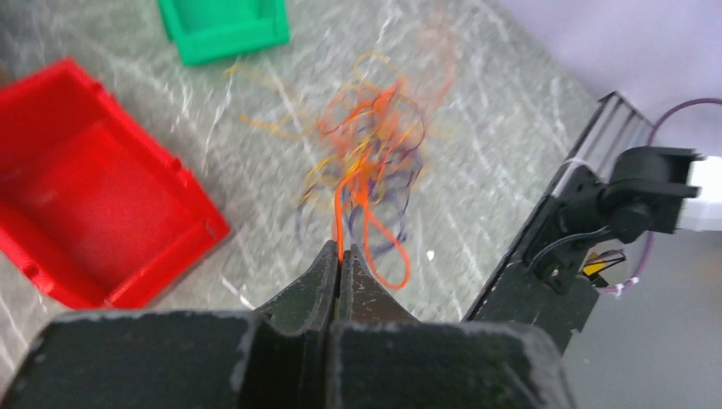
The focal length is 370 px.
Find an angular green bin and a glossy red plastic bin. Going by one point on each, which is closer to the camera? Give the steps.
Angular green bin: at (216, 29), depth ≈ 37.2 cm
Glossy red plastic bin: at (111, 221), depth ≈ 32.7 cm
Depths: 32.7 < 37.2
Closer: glossy red plastic bin
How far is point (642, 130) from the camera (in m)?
0.611
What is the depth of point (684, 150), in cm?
37.0
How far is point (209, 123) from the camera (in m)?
0.386
